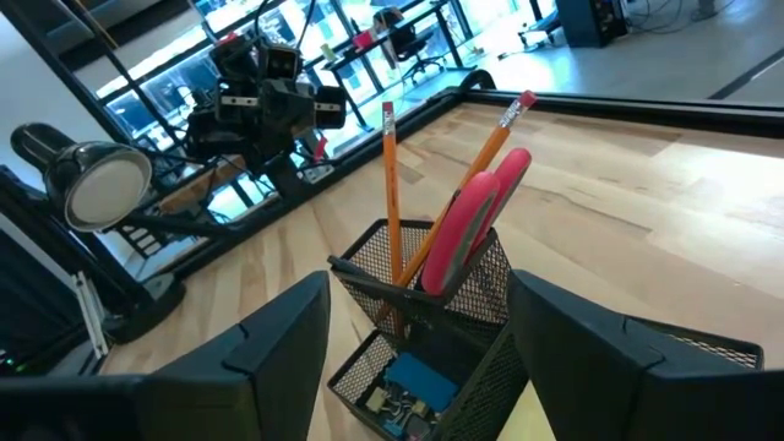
What's the straight-line gap from fingertip to the red scissors at 478,213? (Unit: cm) Format: JSON -> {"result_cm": 8.0}
